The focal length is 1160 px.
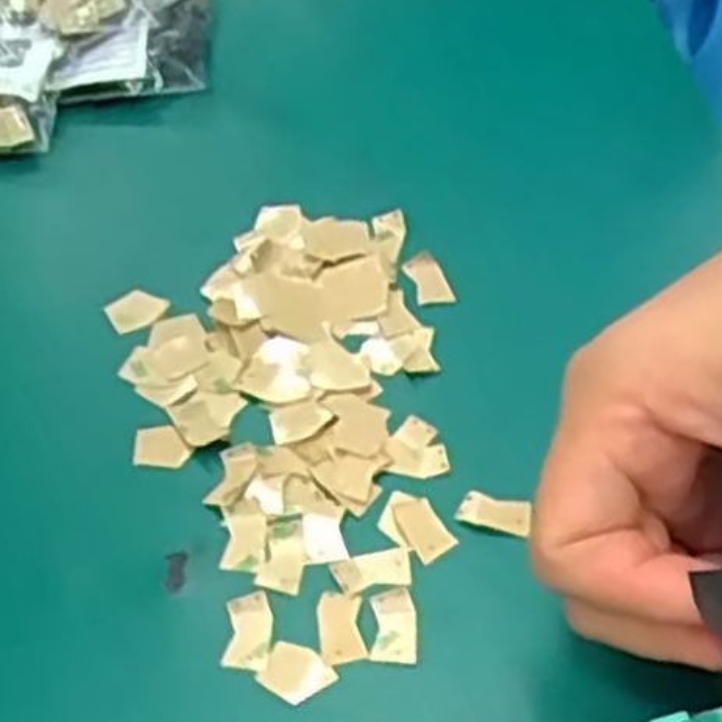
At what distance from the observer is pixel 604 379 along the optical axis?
0.240 metres

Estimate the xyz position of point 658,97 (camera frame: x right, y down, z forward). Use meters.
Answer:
(0.162, -0.141, 0.642)

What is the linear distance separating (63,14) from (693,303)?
0.909ft

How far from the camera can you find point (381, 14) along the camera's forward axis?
1.813 feet

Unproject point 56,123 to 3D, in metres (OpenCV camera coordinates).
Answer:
(-0.100, -0.077, 0.413)

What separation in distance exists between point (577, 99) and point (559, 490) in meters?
0.425

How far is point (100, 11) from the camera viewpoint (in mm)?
435

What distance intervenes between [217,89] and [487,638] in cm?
23.8

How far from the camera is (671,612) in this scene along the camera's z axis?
0.755ft

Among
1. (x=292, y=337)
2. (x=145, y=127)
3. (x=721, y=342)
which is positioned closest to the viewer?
(x=721, y=342)

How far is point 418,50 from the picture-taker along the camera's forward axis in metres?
0.574

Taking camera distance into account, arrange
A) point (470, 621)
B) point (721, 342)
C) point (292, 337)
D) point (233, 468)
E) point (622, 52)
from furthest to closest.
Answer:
point (622, 52), point (292, 337), point (233, 468), point (470, 621), point (721, 342)

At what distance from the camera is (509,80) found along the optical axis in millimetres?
608

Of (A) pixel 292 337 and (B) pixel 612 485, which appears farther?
(A) pixel 292 337

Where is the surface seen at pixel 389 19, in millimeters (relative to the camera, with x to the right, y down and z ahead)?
(14, -153, 557)

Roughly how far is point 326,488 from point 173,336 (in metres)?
0.074

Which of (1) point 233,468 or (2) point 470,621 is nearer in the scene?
(2) point 470,621

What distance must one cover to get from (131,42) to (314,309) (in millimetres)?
134

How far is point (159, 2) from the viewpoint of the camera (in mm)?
445

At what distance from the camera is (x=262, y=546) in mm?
302

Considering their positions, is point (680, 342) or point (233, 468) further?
point (233, 468)

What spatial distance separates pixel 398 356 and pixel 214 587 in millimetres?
93

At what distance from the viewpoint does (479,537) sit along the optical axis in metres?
0.302
